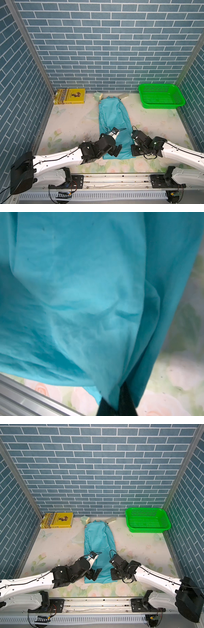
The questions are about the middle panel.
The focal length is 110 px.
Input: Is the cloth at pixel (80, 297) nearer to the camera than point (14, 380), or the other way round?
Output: the cloth at pixel (80, 297)
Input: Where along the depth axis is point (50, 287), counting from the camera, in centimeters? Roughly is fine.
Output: 14 centimeters
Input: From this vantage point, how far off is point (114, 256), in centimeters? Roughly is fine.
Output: 10 centimeters
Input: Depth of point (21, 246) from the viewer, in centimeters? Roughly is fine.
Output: 16 centimeters
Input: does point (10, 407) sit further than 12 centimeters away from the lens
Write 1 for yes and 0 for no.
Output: 1
